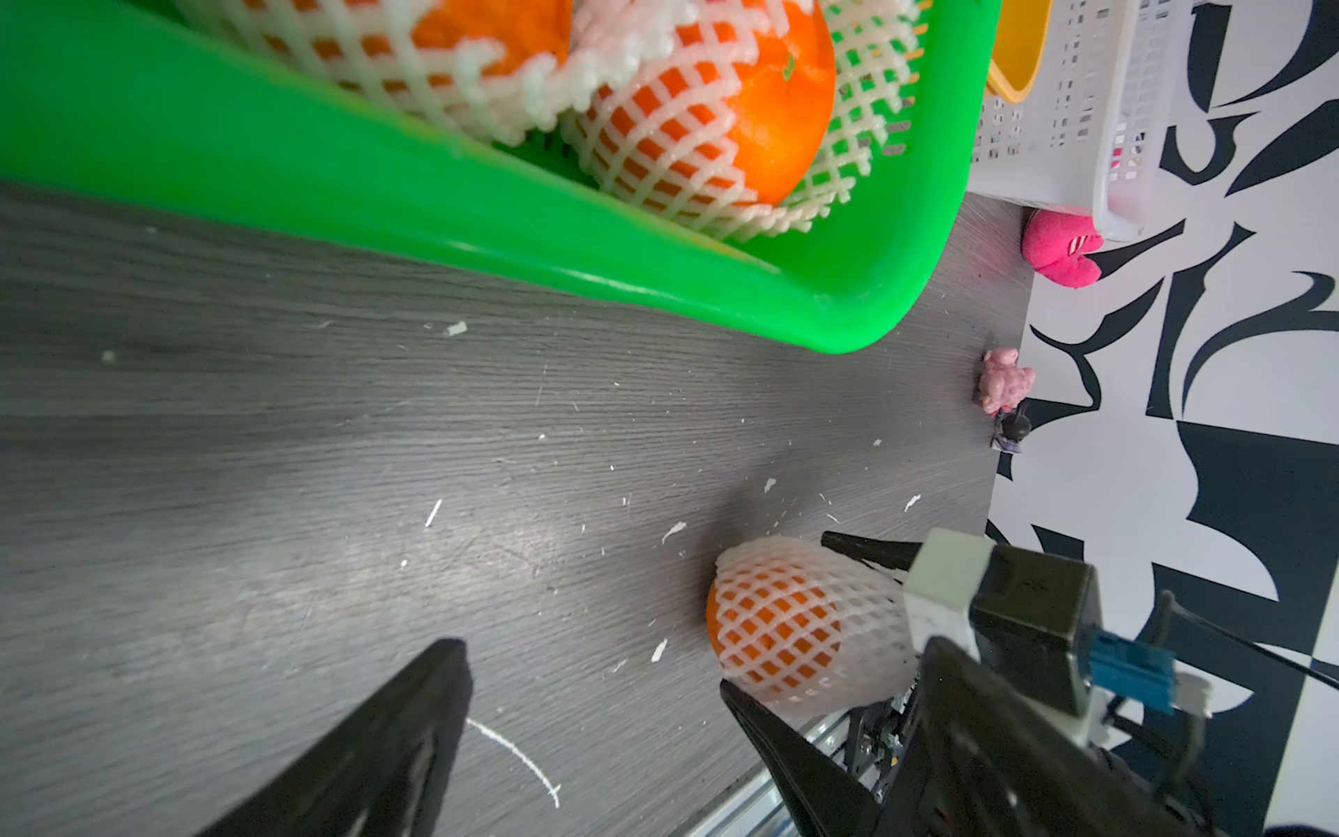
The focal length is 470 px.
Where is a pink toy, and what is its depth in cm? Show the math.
Location: (1006, 381)
Endpoints: (1005, 412), (1008, 348)
Size in the image = √((1008 − 1005)² + (412 − 348)²) = 64 px
Physical size ≈ 6.5 cm
Distance = focal length × physical size / size in the image = 470 × 6.5 / 64 = 47.7 cm
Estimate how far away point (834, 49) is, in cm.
14.2
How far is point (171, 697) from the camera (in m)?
0.117
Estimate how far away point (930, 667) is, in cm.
9.1
